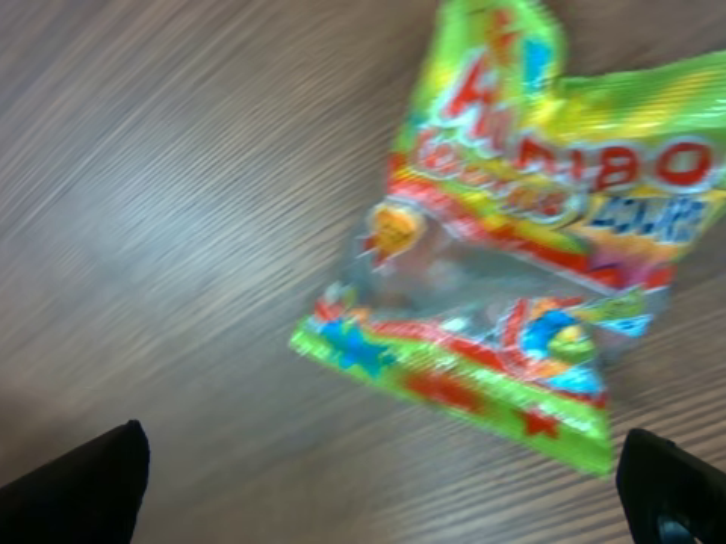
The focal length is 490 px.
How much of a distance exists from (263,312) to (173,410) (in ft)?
0.28

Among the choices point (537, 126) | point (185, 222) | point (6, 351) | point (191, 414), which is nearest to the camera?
point (537, 126)

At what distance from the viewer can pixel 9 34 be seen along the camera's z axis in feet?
0.82

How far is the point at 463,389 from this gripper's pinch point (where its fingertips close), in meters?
0.12

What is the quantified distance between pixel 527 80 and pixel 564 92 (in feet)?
0.05

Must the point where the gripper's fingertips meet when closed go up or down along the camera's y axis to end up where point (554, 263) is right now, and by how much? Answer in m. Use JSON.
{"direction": "up", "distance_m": 0.038}

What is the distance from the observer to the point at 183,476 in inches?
11.49

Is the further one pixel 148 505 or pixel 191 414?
pixel 148 505

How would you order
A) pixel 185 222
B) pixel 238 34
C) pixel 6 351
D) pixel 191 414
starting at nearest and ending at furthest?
pixel 238 34
pixel 185 222
pixel 191 414
pixel 6 351

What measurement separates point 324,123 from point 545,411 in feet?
0.52

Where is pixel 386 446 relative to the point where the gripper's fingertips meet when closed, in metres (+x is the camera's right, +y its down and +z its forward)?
(0.009, 0.055, 0.157)

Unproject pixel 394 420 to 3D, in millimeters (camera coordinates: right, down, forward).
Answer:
(16, 75, 247)

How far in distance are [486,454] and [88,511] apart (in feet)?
0.65

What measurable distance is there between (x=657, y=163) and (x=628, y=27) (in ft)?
0.18

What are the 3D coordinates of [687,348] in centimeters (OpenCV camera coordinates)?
(13.9, 3.3, 20.3)

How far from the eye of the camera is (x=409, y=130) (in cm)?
20.3

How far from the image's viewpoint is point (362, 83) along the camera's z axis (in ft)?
0.69

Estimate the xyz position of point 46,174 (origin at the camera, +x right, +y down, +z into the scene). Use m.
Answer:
(-0.168, -0.052, 0.265)

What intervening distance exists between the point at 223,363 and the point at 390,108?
6.19 inches

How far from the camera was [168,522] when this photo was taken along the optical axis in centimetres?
30.4

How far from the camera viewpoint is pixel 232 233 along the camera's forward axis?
24.5 cm

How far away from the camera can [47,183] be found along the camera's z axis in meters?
0.27

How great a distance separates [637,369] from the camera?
211 mm

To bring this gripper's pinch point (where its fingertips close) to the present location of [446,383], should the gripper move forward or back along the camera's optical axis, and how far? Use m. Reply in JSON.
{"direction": "forward", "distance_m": 0.119}

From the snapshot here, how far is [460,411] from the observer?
213 millimetres

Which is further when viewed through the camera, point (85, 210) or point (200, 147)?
point (85, 210)

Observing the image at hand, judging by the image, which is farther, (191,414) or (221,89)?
(191,414)
